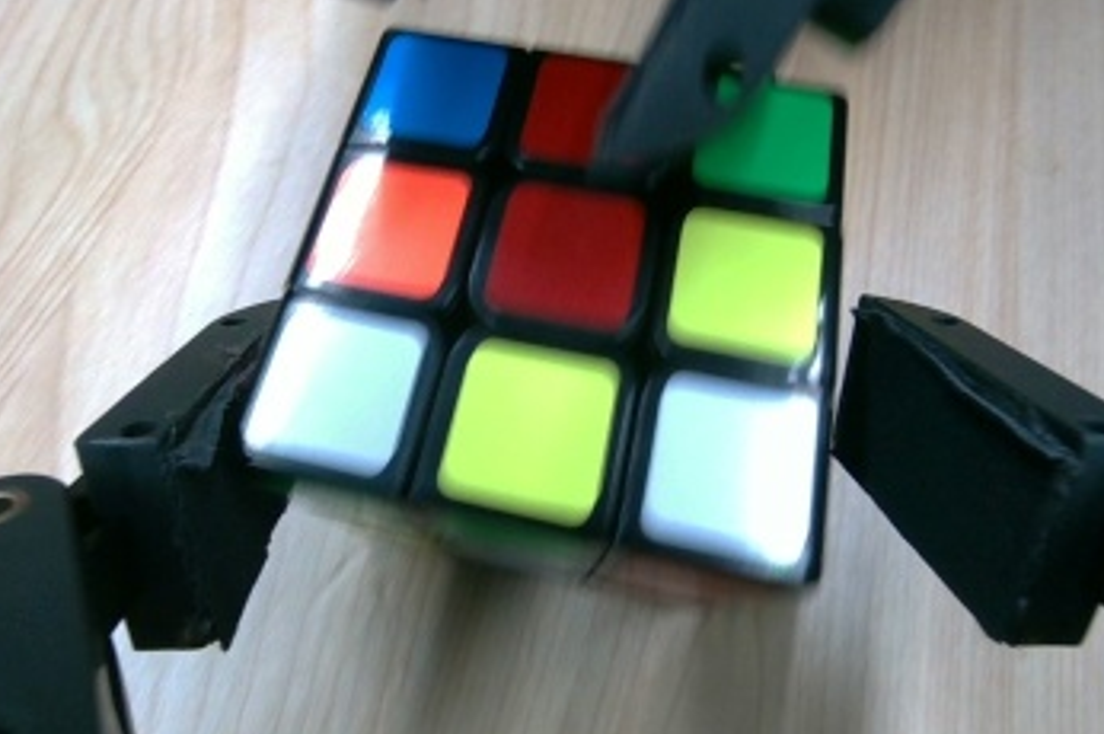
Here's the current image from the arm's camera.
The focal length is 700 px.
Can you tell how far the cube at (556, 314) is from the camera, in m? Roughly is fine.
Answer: 0.06 m.
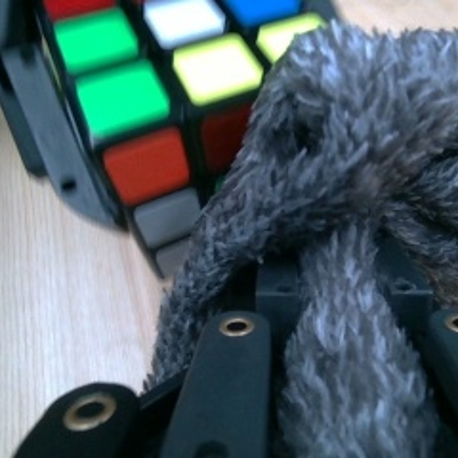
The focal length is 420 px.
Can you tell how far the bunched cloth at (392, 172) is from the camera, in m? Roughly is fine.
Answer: 0.07 m.
